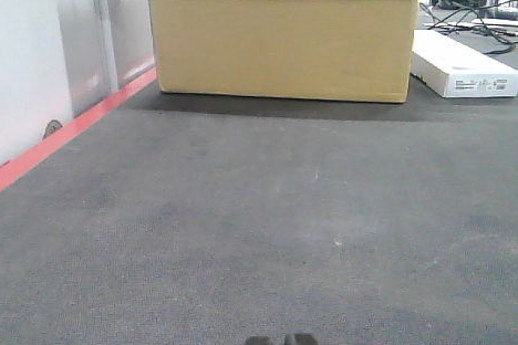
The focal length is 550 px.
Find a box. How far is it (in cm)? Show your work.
Position in the image: (322, 46)
Endpoints: (155, 48), (410, 48)
Size in pixels = 410 - 155 = 255 px
Physical size ≈ 44.6 cm
Depth = focal length · physical size / size in pixels = 550 · 44.6 / 255 = 96.2 cm
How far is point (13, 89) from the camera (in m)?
0.772
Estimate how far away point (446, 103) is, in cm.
99.9
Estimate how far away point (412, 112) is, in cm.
93.8
